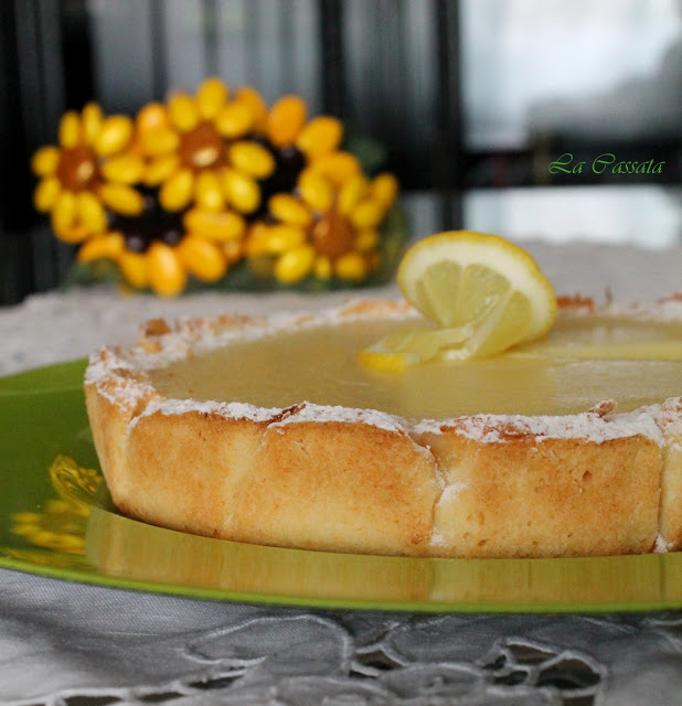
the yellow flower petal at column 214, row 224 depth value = 81cm
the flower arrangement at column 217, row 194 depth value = 81cm
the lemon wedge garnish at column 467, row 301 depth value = 50cm
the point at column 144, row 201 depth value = 83cm
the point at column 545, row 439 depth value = 41cm
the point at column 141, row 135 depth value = 84cm
